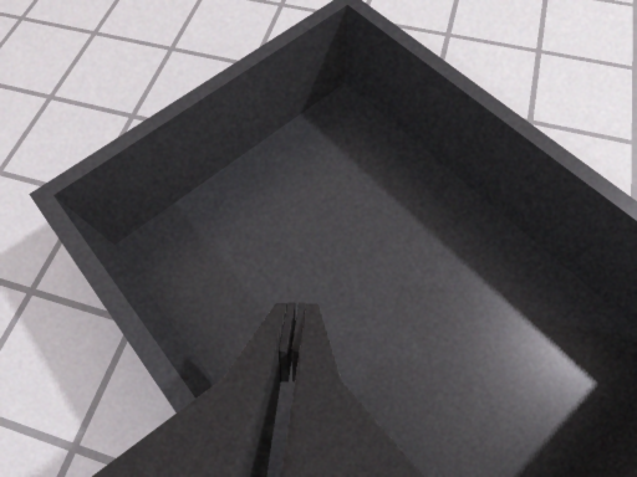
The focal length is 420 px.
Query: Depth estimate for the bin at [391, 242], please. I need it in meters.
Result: Close to 0.198 m.
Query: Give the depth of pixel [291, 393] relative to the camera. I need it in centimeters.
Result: Depth: 17.3 cm.
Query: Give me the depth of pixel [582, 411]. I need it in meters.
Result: It's about 0.167 m away.
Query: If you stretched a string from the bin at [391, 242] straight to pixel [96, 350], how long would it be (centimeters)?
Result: 14.0 cm or so.
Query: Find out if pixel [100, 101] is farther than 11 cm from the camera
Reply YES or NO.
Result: YES.
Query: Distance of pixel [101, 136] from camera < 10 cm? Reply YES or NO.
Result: NO.
